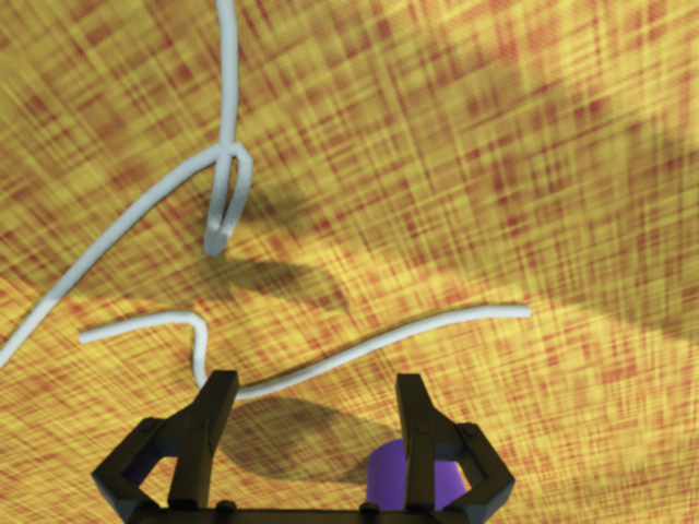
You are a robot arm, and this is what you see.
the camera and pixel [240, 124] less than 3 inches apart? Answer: no
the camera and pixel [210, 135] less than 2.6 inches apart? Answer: no
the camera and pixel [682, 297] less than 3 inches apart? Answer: no
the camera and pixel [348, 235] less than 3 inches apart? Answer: no
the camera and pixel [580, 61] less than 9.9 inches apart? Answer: yes
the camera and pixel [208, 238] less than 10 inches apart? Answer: yes
